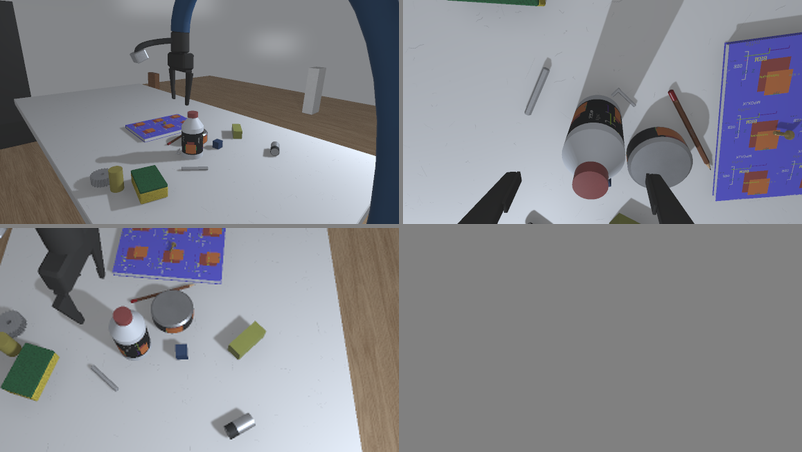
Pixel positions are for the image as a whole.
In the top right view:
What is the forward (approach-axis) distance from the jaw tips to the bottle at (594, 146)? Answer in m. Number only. 0.060
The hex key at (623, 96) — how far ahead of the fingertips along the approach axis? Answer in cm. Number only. 16.1
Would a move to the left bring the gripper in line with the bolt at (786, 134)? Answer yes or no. no
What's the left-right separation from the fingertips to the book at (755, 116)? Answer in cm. right: 20.3
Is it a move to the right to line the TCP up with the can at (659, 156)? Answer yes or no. yes
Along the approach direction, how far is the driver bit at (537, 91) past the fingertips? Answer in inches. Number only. 6.3
